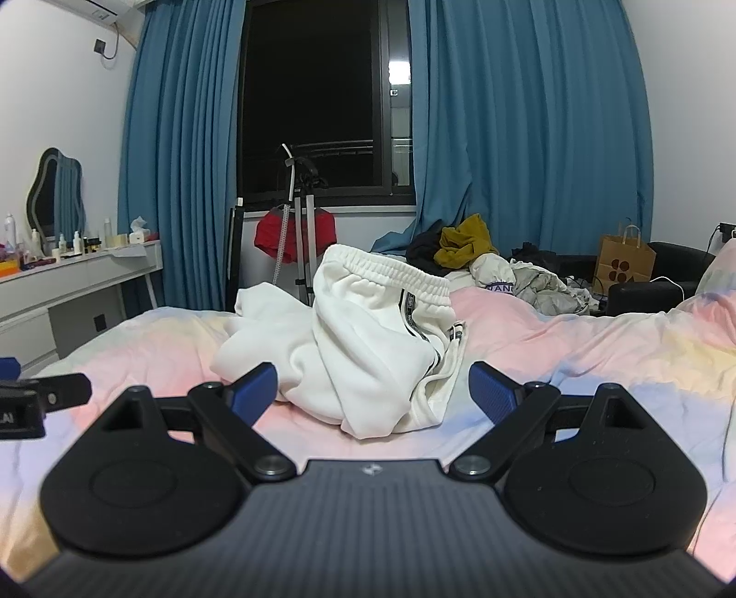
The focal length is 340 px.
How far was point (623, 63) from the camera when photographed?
51.47 inches

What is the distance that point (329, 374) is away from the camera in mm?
373

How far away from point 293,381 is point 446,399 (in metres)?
0.196

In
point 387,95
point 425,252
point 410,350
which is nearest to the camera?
point 410,350

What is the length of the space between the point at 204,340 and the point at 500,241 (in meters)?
1.495

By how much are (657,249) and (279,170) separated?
6.948 feet

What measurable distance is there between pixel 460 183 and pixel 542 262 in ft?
1.789

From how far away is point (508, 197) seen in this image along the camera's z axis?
1.610 m

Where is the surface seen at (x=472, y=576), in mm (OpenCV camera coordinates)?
(14, 42, 35)

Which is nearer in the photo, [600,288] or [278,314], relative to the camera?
[278,314]

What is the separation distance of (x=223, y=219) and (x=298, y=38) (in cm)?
121.8

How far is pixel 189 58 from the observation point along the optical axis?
1521 mm

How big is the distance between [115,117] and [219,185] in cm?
105.5

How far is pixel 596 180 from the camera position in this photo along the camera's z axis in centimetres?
153.3

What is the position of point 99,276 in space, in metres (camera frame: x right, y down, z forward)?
(-1.294, -0.060, 1.212)

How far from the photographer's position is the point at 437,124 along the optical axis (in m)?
1.494

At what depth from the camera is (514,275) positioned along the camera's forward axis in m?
1.181

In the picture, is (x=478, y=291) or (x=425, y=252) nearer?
(x=478, y=291)

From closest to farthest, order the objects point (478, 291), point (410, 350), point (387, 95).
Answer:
point (410, 350), point (478, 291), point (387, 95)

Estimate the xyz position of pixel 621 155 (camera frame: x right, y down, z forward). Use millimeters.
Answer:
(1404, -763, 1475)

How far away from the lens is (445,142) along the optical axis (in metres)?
1.529

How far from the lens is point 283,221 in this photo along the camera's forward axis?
4.747 feet

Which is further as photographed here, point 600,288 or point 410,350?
point 600,288
